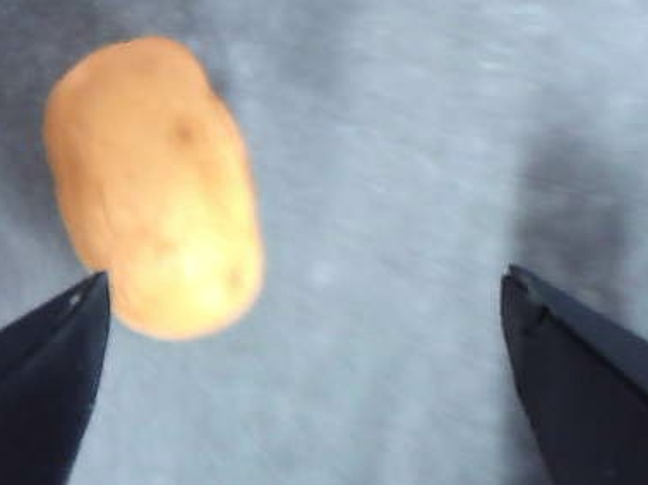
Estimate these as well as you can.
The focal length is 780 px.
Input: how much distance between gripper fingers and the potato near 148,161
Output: 0.105 metres.
